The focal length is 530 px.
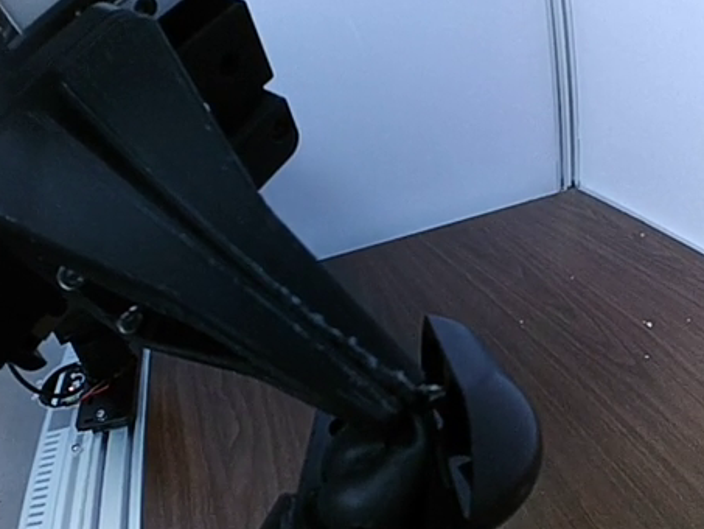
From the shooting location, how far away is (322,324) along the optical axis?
7.1 centimetres

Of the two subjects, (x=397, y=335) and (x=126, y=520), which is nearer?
(x=126, y=520)

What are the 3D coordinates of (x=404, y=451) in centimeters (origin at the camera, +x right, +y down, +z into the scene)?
(0.7, 2.5, 6.8)

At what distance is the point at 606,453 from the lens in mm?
373

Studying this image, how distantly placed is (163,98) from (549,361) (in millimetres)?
483

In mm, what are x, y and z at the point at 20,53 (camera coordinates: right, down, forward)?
(-64, -39, 81)

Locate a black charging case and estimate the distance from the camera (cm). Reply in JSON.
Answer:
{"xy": [400, 490], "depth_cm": 6.5}

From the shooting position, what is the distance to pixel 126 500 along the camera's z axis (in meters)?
0.408

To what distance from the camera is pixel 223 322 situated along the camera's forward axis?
0.228 ft

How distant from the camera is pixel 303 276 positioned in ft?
0.238

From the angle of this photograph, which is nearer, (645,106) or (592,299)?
(592,299)

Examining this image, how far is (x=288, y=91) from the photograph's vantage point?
707 millimetres

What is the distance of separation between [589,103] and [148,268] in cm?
87.1

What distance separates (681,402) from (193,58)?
46.6cm

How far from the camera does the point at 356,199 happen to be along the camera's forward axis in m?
0.803

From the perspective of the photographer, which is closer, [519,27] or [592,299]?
[592,299]

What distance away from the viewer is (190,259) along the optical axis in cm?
7.1
